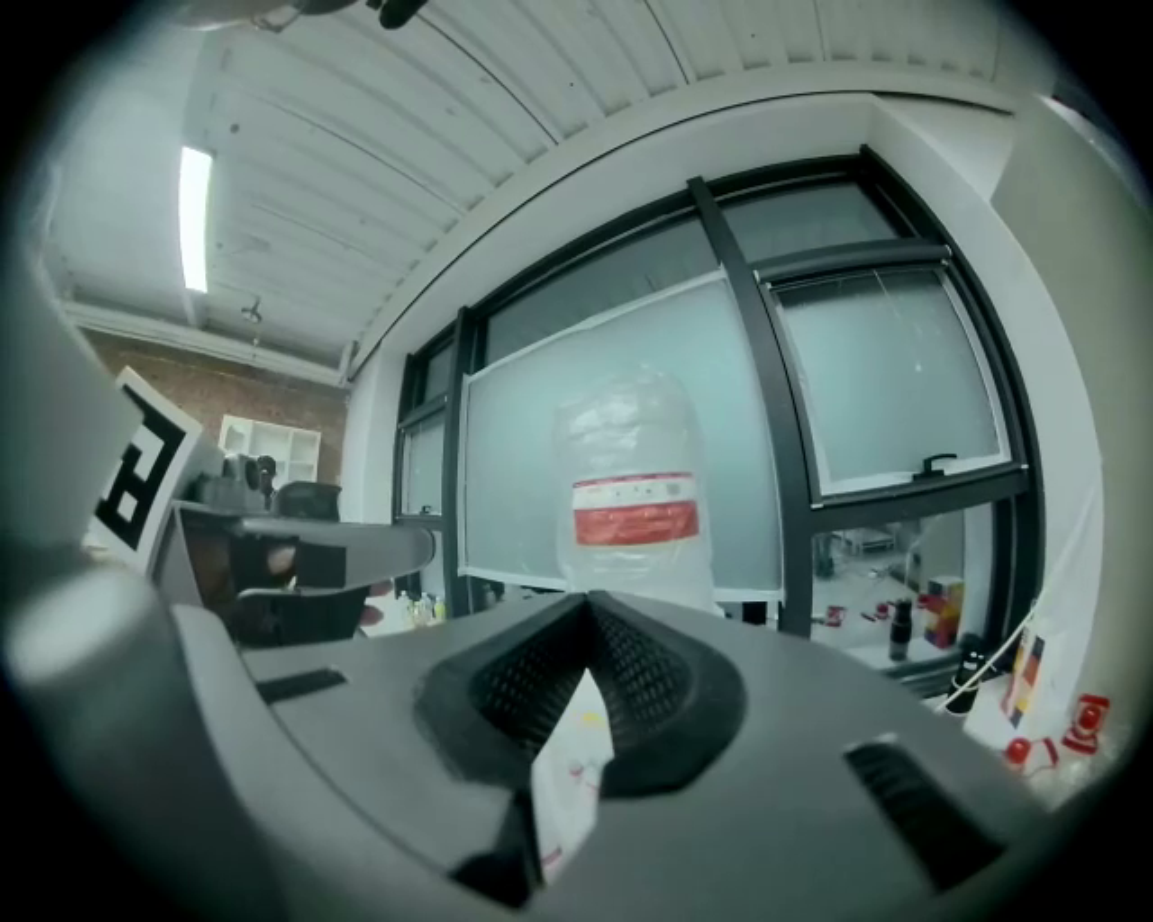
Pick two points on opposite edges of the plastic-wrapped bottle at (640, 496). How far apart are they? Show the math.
Real size ≈ 22.3 cm
Endpoints: (561, 506), (703, 489)
Size in the image = √((703 - 561)² + (506 - 489)²) = 143 px
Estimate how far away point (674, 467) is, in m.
0.38
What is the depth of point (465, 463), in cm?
156.8
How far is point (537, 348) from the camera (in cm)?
135.3
